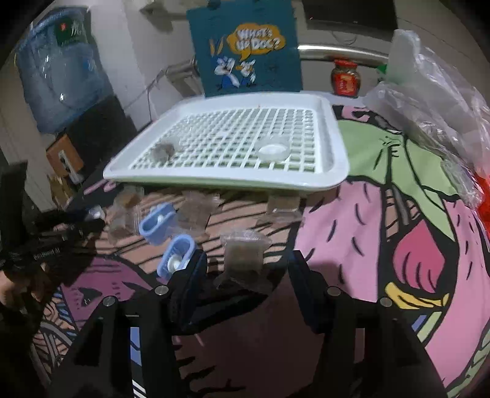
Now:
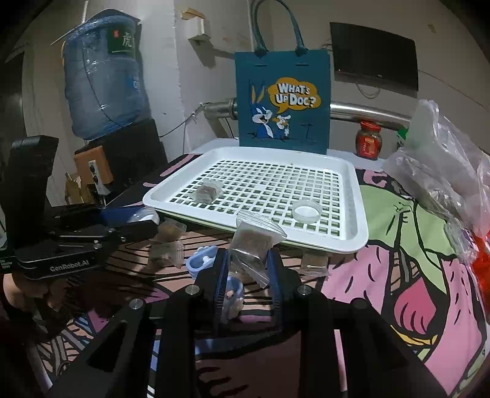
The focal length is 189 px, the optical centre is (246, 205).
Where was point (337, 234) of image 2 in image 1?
[312, 171]
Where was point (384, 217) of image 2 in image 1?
[369, 152]
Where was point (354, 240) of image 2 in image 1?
[331, 173]
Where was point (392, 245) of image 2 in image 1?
[382, 182]
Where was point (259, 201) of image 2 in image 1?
[219, 147]
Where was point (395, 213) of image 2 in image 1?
[382, 147]
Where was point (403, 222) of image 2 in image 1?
[393, 156]
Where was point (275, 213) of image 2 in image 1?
[236, 156]
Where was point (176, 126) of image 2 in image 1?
[138, 96]
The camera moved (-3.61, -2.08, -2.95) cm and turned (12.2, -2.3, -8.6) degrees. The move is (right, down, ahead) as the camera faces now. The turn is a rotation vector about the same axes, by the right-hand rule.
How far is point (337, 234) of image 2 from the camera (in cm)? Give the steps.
In image 1: (312, 171)
Lens distortion: too large to triangulate
Depth by eye ≈ 20.9 cm
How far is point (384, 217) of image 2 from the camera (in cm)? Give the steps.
In image 1: (369, 152)
Lens distortion: too large to triangulate
Depth by eye ≈ 23.5 cm
